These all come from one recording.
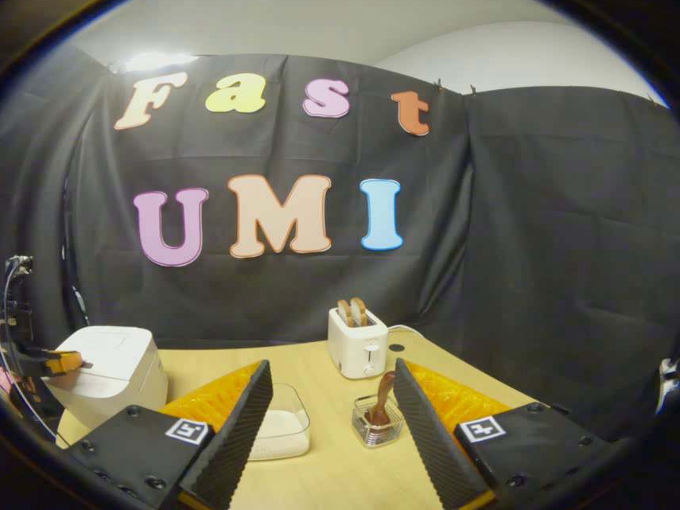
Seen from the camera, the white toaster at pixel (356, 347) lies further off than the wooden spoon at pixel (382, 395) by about 0.239 m.
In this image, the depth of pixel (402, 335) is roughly 0.873 m.
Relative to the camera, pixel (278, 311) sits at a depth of 0.870 m.
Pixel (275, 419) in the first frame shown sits 0.416 m from the camera.
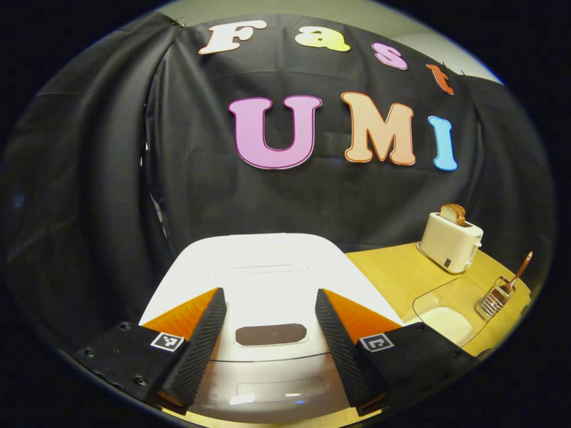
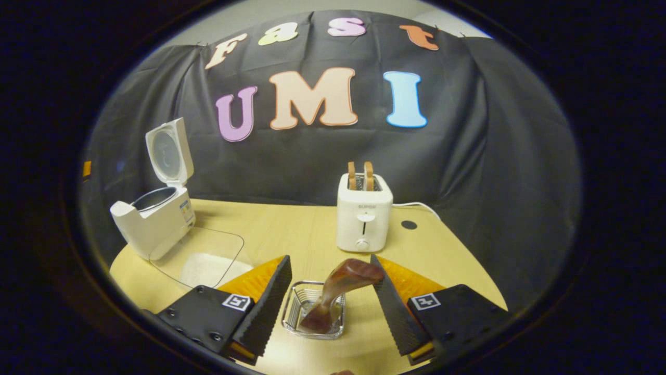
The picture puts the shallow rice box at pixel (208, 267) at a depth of 0.270 m.
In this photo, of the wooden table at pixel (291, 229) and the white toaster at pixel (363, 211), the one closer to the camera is the white toaster.
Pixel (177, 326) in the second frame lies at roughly 0.078 m from the camera.
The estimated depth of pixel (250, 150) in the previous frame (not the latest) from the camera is 0.582 m.
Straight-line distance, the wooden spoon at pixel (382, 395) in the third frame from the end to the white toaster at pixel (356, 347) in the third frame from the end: 0.241 m.
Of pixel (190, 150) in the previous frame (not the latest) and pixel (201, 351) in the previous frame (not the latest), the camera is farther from pixel (190, 150) in the previous frame (not the latest).
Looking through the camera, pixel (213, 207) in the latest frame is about 0.577 m away.
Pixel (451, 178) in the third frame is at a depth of 0.569 m.
